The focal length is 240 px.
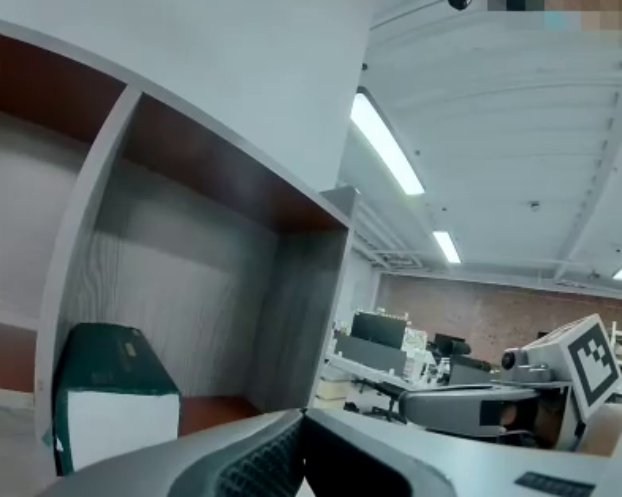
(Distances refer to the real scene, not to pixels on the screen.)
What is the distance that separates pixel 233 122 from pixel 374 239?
164.14 inches

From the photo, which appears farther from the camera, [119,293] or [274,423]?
[119,293]

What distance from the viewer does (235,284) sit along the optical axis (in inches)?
12.78

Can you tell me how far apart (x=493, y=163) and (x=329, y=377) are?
2842 mm

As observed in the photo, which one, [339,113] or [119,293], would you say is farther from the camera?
[339,113]

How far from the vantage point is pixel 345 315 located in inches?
178.93

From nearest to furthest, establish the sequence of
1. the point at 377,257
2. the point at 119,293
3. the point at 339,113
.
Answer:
the point at 119,293
the point at 339,113
the point at 377,257

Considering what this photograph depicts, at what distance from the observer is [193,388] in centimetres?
26.6

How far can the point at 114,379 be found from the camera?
10.2 cm

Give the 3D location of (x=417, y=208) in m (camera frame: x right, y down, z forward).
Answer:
(1.405, -0.566, 3.120)

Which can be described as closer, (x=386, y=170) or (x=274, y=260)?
(x=274, y=260)

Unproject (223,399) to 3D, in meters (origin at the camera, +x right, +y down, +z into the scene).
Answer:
(-0.126, 0.216, 0.286)

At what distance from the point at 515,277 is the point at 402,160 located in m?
3.607

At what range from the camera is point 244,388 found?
320 mm

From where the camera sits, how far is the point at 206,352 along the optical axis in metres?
0.285

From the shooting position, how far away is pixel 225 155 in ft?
0.670

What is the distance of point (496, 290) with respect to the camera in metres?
3.750

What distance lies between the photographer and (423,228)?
360.0cm

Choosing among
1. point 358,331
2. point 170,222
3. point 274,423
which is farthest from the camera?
point 358,331

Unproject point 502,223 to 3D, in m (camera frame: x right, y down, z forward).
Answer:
(2.556, -0.427, 2.815)

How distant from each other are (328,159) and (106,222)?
399mm

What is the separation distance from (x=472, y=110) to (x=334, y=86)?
1789 mm

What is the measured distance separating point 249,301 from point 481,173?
2.764m
